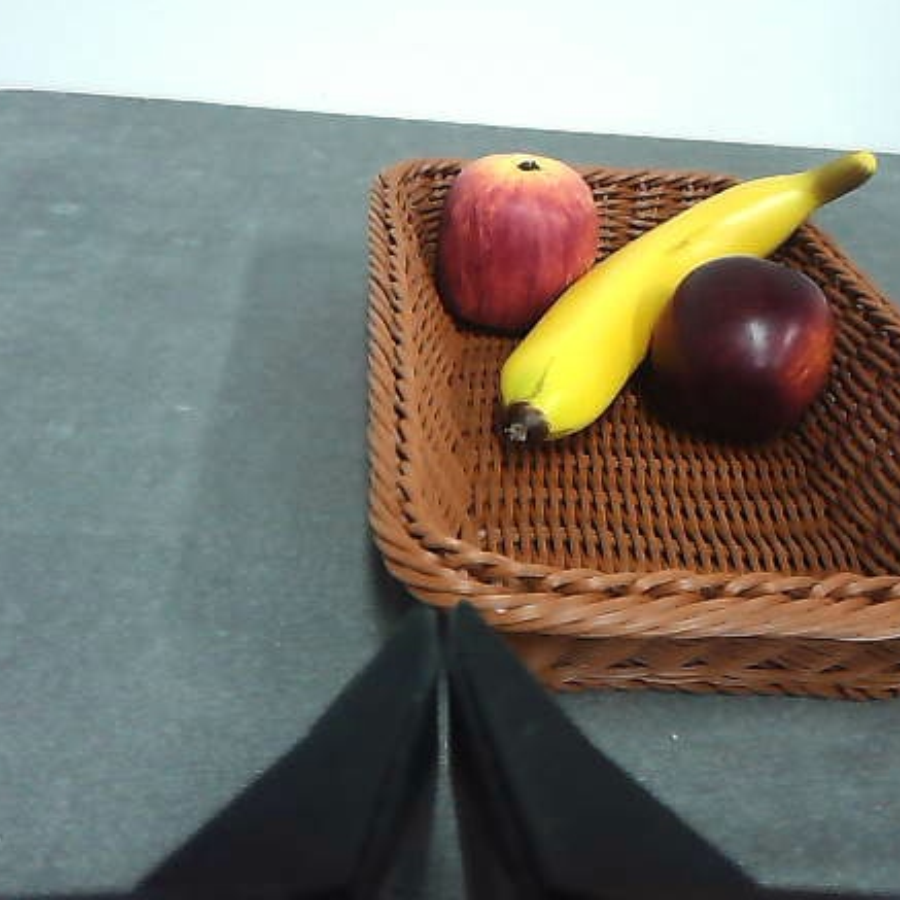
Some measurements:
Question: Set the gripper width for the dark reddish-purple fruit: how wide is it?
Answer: 64 millimeters or so.

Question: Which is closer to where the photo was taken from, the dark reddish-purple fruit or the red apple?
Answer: That's the dark reddish-purple fruit.

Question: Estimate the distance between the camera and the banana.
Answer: Maybe 370 millimeters.

